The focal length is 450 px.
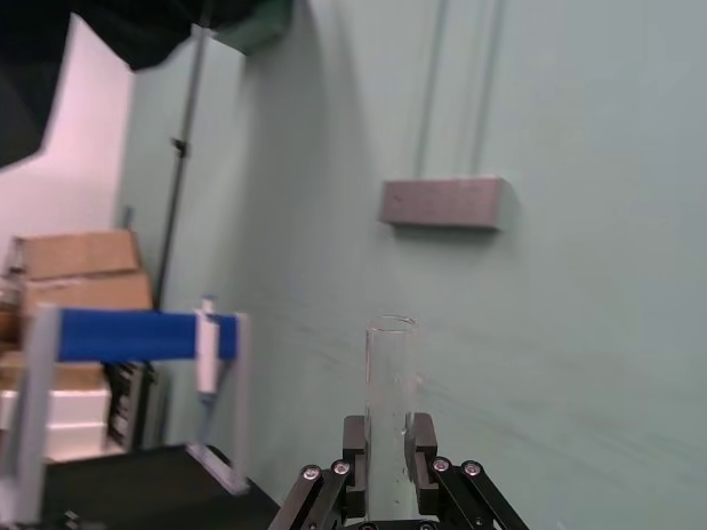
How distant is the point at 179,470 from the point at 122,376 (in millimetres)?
1093

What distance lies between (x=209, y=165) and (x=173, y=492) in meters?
1.227

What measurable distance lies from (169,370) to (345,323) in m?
0.998

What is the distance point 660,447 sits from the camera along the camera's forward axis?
0.573 metres

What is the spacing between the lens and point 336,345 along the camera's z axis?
105.2 cm

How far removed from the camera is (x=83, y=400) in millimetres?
1561

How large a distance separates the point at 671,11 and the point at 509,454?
2.293 ft

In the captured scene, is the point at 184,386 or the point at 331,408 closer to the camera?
the point at 331,408

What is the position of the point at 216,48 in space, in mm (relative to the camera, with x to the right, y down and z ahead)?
(-522, -826, 1723)

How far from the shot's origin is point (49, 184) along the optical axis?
2347mm

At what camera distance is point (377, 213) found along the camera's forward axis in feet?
3.282

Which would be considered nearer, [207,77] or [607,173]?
[607,173]

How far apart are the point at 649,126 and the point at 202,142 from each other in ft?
4.925

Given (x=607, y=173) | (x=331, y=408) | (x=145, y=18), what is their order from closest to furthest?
(x=607, y=173)
(x=331, y=408)
(x=145, y=18)

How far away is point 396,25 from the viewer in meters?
1.021

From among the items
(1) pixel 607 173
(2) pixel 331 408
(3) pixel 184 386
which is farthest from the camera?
(3) pixel 184 386

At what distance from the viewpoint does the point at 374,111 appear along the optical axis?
41.21 inches

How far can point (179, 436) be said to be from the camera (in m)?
1.604

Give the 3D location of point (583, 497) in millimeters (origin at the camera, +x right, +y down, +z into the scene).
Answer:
(331, 336, 633)

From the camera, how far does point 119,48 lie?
43.65 inches

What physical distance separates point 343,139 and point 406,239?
0.342 m

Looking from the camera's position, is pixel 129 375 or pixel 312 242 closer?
pixel 312 242

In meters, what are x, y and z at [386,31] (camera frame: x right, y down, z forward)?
(0.077, -0.543, 1.044)
